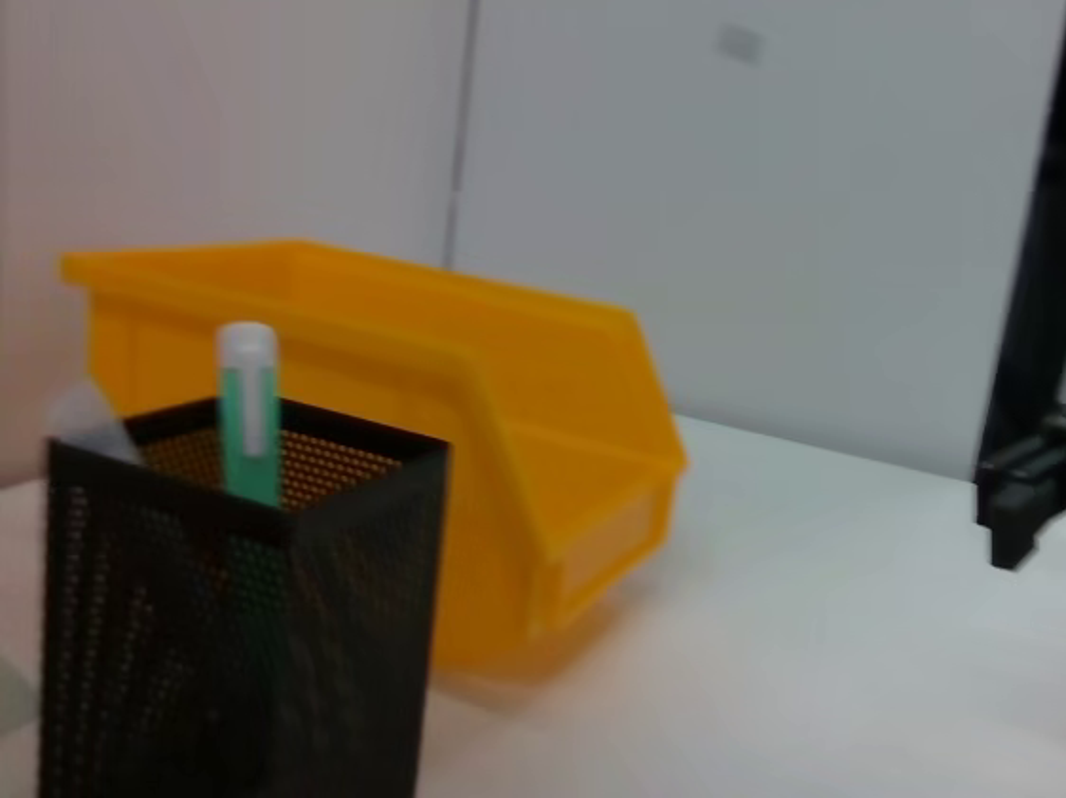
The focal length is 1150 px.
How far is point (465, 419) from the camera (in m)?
0.380
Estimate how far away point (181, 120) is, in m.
0.592
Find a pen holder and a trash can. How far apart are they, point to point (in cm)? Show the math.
Pen holder: pixel (239, 618), depth ~ 25.7 cm
Trash can: pixel (473, 436), depth ~ 38.1 cm
Offset across the image ~ 4.9 cm
Depth offset = 38.1 - 25.7 = 12.4 cm
Total distance = sqrt(offset across the image**2 + depth offset**2) = sqrt(4.9**2 + 12.4**2) = 13.3 cm
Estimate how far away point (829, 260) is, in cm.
78.4
